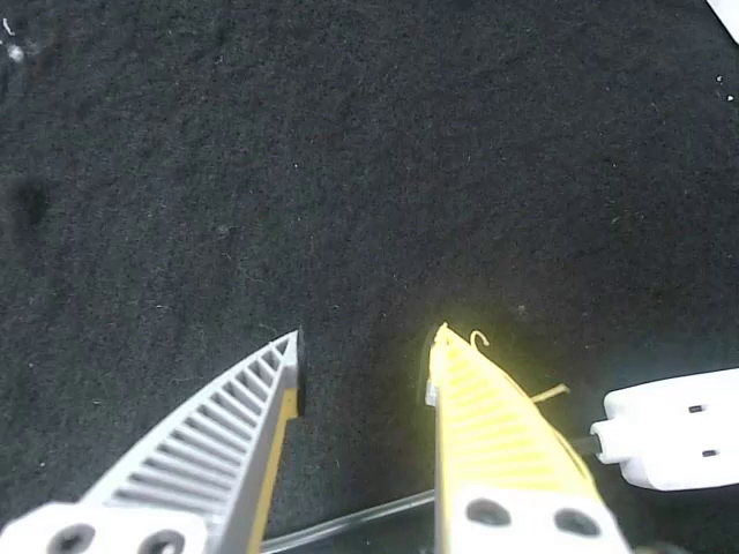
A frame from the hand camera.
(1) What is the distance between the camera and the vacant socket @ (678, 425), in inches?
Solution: 5.7 in.
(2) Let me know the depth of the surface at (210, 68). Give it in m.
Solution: 0.204 m.
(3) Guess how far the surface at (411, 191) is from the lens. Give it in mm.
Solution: 186 mm.
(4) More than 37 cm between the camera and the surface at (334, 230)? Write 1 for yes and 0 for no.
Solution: 0
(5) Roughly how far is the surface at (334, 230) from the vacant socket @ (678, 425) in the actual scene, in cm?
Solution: 11.7 cm.
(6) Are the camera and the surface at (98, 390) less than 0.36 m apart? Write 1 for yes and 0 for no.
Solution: 1
